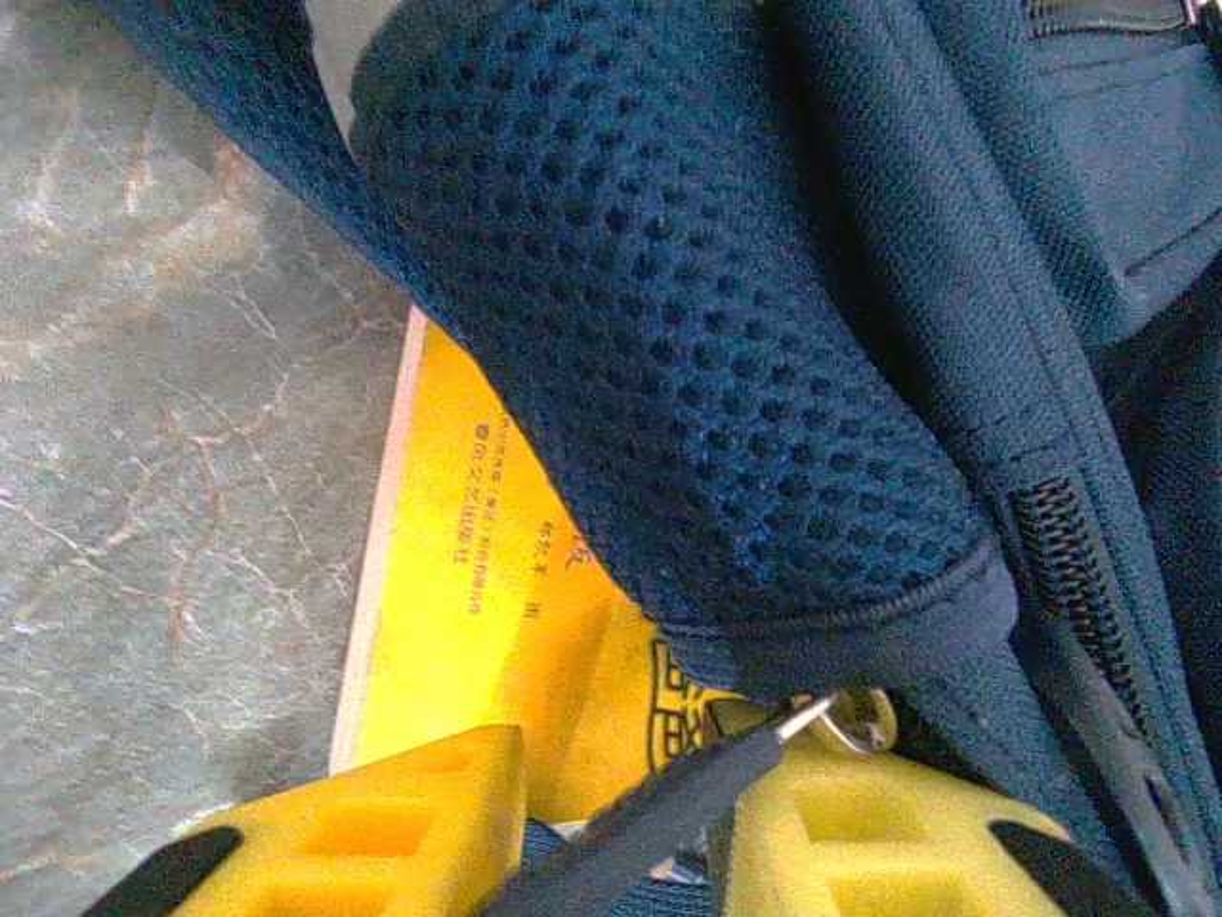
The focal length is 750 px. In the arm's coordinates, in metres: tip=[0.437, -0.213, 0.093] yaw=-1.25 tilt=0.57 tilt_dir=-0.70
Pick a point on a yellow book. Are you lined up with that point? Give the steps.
Yellow book: at (480, 554)
Going straight down, the gripper lands at: (469, 602)
Error right in the picture ~ 0.003 m
Error up in the picture ~ 0.009 m
Picture right, in the arm's axes = (cos(yaw), sin(yaw)) = (cos(-1.25), sin(-1.25)) = (0.315, -0.949)
Picture up, in the arm's axes = (-sin(yaw), cos(yaw)) = (0.949, 0.315)
Move = error right * picture right + error up * picture up = 0.003 * (0.315, -0.949) + 0.009 * (0.949, 0.315) = (0.009, 0.000) m
New position = tip + move = (0.437, -0.213) + (0.009, 0.000) = (0.446, -0.213) m
Length of the move = sqrt(0.009**2 + 0.000**2) = 0.009 m
Lined up (within 0.02 m)? 0.009 < 0.02, so yes
